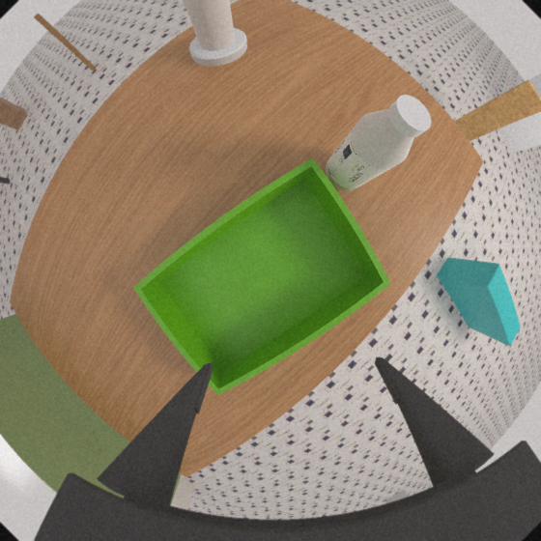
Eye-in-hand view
Is 30 cm more than the distance from the fingertips to the bin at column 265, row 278? Format: JSON

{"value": true}

What is the current distance between the fingertips and the bottle, in centimeters? Format: JSON

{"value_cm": 17.0}

How far ahead of your fingertips is pixel column 320, row 353, counting only the way the gripper faces, in centimeters? Format: JSON

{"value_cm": 14.9}

Straight-line distance, gripper fingertips to pixel column 195, row 316, in centimeters? Format: JSON

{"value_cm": 19.7}

In this wrist-cam shot, is pixel column 320, row 353 right of the fingers? Format: JSON

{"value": true}

Please check if the fingers are aligned to pixel column 226, row 284 within 3 cm. Format: JSON

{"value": false}

How deep is pixel column 226, row 284 relative to the fingertips, in the gripper's pointing direction, in centimeters? Format: JSON

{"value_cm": 16.1}

